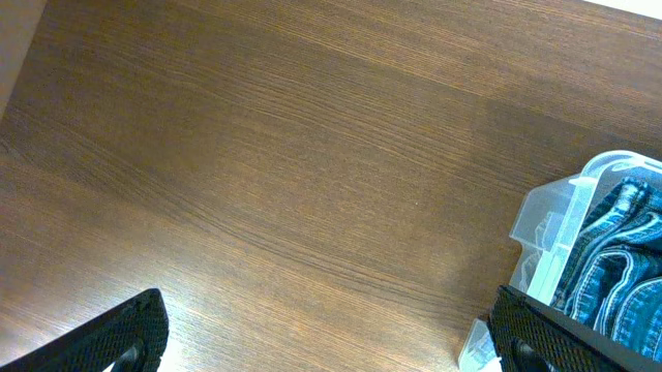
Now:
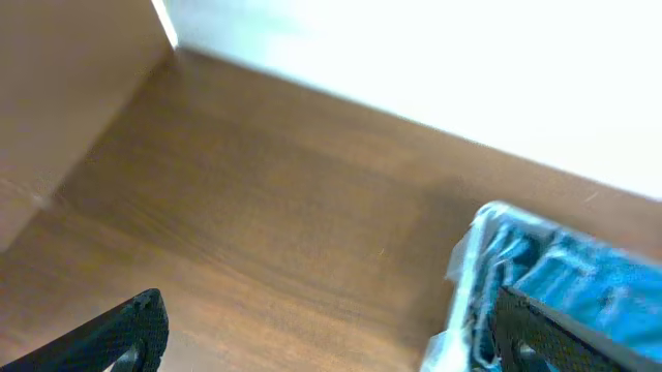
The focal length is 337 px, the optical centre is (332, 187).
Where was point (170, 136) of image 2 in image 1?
[115, 43]
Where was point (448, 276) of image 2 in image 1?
[515, 235]
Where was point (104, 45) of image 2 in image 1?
out of view
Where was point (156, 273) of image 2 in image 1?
[131, 234]
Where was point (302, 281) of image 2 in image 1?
[307, 243]
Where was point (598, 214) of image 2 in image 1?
out of view
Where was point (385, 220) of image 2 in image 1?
[423, 155]
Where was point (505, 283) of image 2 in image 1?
[615, 286]
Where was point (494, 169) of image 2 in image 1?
[613, 61]
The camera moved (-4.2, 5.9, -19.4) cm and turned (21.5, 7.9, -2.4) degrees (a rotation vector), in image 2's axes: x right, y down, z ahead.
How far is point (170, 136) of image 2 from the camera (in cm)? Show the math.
Same point in image 1: (115, 43)
Lens distortion: small
With the camera's turn undone = (115, 43) rotated by (-21.5, -7.9, 2.4) degrees = (71, 161)
Shift in x = 71 − 170 = -99 px
Pixels from centre = 71 − 332 = -261 px
Depth = (focal length × move right − pixels from centre × move ahead) ÷ shift = (337 × (-4.2) − (-261) × (-19.4)) ÷ (-99) = (-1415.4 − 5063.4) ÷ (-99) = -6478.8 ÷ (-99) = 65.4 cm
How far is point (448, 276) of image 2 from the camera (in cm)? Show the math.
Same point in image 1: (515, 235)
Lens distortion: small
With the camera's turn undone = (515, 235) rotated by (-21.5, -7.9, 2.4) degrees = (473, 378)
Shift in y = 378 − 276 = 102 px
Pixels from centre = 378 − 187 = 191 px
Depth = (focal length × move down − pixels from centre × move ahead) ÷ shift = (337 × 5.9 − 191 × (-19.4)) ÷ 102 = (1988.3 − (-3705.4)) ÷ 102 = 5693.7 ÷ 102 = 55.8 cm
